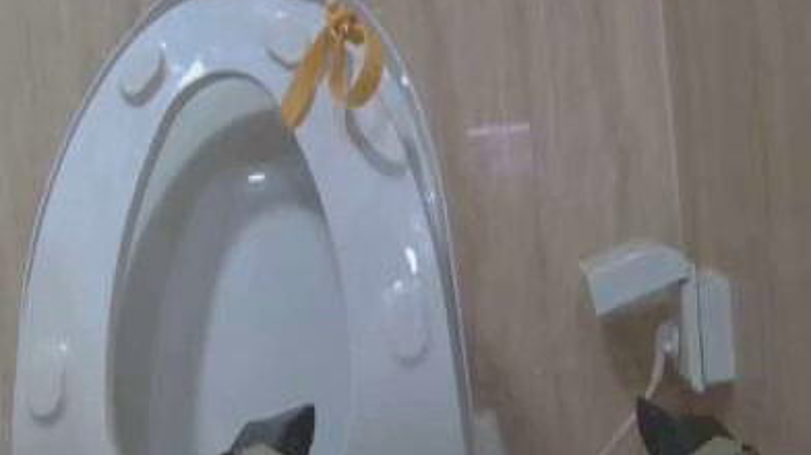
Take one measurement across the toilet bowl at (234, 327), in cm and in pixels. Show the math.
True span: about 36.7 cm
Endpoints: (19, 355), (456, 299)
Apparent span = sqrt((456 - 19)^2 + (355 - 299)^2) = 441 px
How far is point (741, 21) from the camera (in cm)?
70.3
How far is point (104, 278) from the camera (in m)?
0.556
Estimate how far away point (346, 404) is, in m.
0.614
